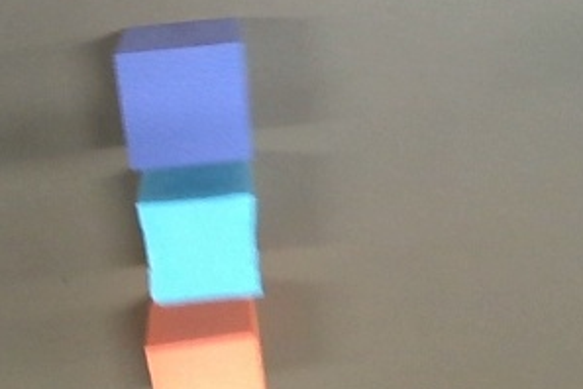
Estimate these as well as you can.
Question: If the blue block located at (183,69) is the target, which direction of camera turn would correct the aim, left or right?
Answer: left

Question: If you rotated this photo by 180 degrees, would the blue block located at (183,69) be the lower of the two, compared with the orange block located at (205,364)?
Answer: yes

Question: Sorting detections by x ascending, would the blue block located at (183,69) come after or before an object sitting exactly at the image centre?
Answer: before

